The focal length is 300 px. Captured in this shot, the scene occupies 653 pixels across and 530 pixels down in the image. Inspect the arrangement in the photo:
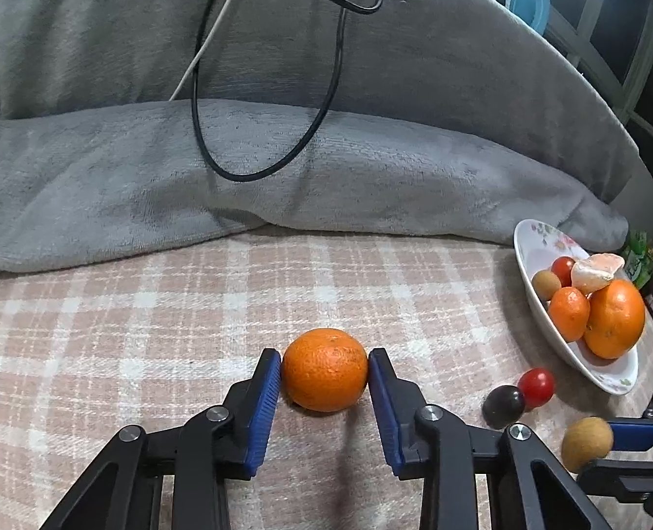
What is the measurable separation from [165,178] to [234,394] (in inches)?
4.57

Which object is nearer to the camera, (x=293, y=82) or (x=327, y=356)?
(x=327, y=356)

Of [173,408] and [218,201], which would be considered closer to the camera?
[173,408]

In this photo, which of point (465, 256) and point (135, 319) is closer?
point (135, 319)

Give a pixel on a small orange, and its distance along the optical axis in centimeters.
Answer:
[324, 369], 10.6 centimeters

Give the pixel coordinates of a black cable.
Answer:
(198, 116)

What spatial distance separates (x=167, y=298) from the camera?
0.14m

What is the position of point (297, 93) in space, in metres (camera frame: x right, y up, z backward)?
(-0.019, 0.111, -0.172)

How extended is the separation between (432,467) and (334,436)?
64 millimetres

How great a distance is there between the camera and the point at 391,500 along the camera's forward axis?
96 mm

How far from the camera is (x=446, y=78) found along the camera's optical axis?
0.582 ft

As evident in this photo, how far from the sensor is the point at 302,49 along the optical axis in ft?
0.49

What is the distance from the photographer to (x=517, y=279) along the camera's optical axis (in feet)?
0.71

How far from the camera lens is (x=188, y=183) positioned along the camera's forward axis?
144 mm

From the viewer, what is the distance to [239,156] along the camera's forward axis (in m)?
0.15

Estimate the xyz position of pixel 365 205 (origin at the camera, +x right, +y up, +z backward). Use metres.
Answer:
(0.025, 0.037, -0.185)

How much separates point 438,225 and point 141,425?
0.22 meters

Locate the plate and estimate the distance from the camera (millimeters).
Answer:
(533,244), 222 millimeters

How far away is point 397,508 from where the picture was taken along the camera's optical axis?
0.09m

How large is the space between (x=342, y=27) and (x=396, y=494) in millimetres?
213
